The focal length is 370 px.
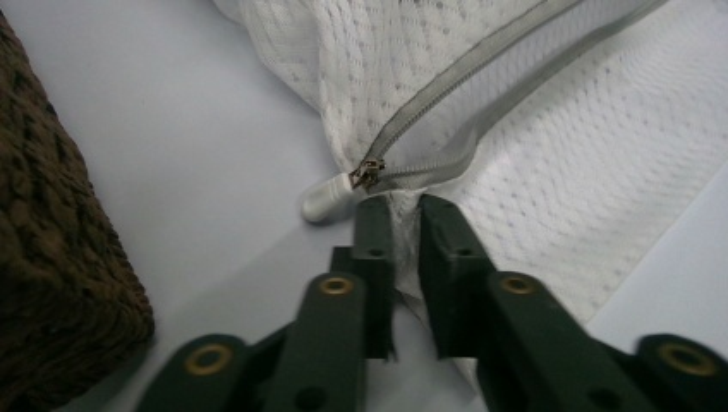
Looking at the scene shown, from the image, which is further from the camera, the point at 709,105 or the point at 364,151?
the point at 709,105

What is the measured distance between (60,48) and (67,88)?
22 millimetres

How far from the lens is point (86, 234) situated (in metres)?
0.087

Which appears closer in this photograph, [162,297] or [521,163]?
[162,297]

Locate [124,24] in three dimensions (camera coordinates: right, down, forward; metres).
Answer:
(-0.098, -0.074, 0.151)

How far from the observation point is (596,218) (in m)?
0.122

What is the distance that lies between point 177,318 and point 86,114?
8.3 centimetres

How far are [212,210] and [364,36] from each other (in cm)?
6.9

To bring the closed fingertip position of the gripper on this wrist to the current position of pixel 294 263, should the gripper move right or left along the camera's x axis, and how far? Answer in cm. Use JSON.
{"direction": "left", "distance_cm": 3.0}

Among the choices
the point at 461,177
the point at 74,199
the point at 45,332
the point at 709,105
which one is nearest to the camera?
the point at 45,332

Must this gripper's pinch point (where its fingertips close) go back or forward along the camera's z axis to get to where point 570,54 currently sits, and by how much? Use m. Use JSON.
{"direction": "forward", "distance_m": 0.040}

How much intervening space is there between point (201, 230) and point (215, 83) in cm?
6.2

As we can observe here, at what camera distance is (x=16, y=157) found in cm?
7.3

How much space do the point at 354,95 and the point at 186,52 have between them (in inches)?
3.38

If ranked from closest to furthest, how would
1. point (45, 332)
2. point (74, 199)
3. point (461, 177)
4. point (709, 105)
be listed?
point (45, 332), point (74, 199), point (461, 177), point (709, 105)

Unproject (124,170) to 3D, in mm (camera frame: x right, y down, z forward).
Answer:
(-78, -11, 120)

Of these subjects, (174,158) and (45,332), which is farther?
(174,158)

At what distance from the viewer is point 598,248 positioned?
12.5 centimetres

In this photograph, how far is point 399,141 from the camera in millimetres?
107

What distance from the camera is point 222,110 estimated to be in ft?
0.443

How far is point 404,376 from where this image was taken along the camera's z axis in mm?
99

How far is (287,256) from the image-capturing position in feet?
0.366

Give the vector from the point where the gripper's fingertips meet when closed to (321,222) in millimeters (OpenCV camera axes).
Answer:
(-23, -2, 3)

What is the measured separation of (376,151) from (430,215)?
1.04 inches

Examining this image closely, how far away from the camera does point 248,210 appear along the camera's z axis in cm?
11.7

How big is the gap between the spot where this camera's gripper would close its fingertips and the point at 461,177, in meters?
0.026

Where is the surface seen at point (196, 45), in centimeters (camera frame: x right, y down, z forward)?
(-6.8, -6.5, 15.0)
